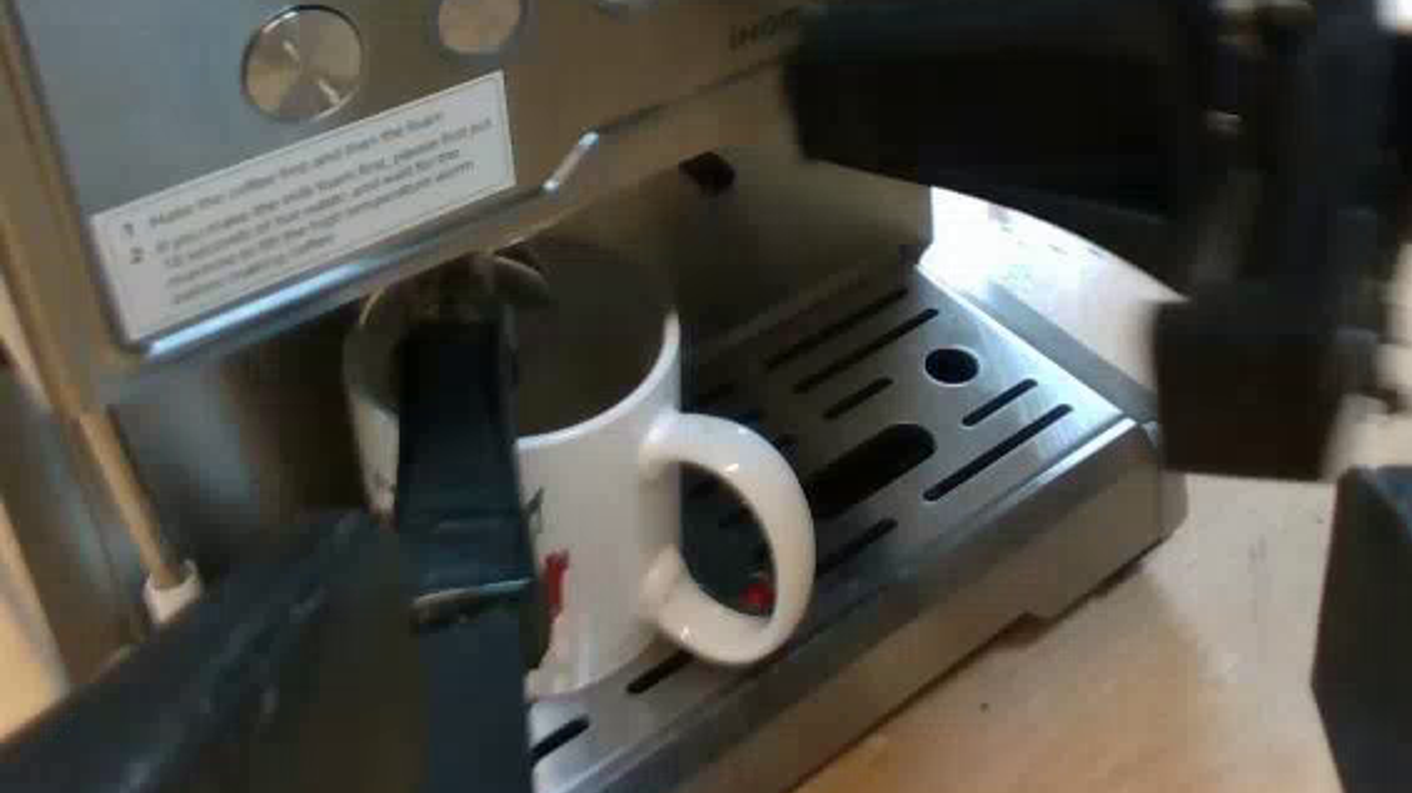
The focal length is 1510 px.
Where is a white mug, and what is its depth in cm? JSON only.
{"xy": [607, 435], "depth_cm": 35.2}
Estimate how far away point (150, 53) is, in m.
0.22
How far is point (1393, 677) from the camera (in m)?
0.11
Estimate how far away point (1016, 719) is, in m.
0.47
